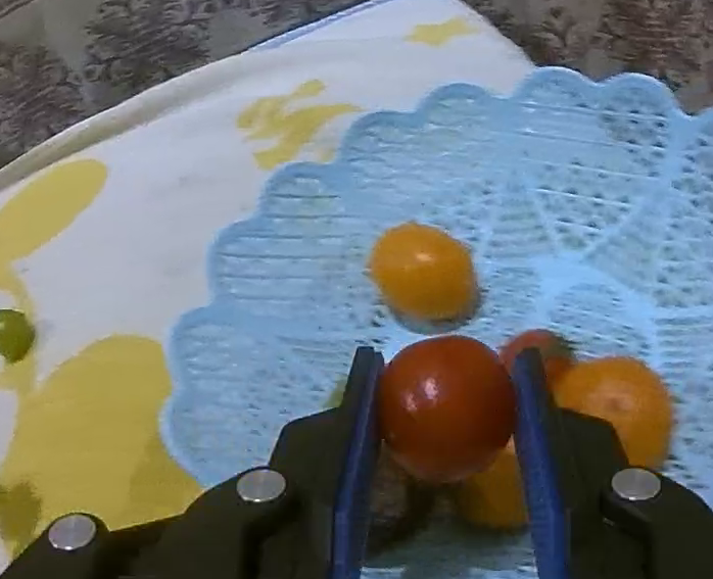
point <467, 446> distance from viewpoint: 11cm
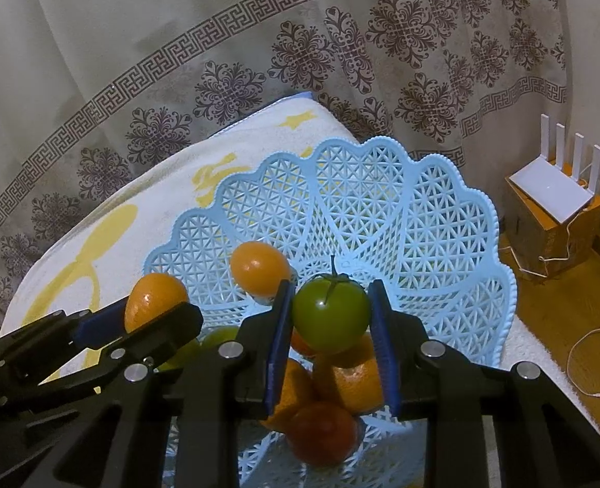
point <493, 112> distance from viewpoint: 64cm
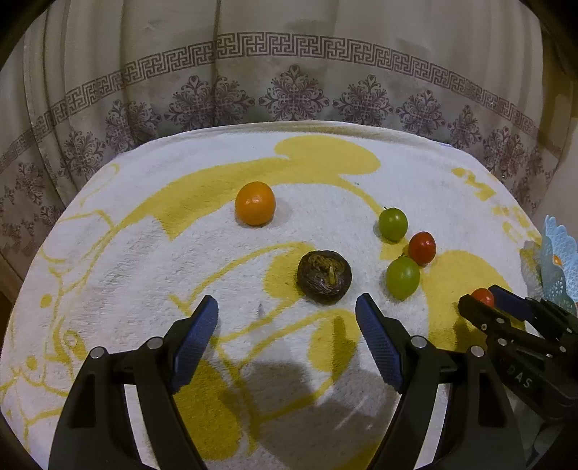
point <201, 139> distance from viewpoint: 33cm
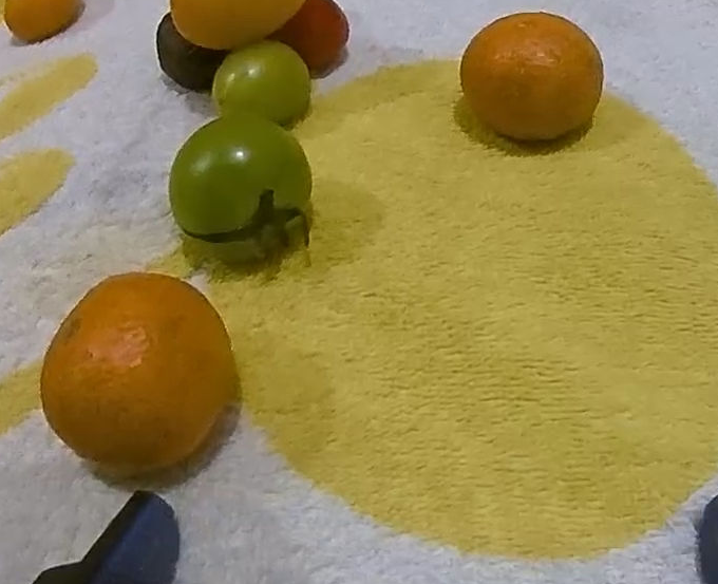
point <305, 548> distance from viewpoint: 11cm
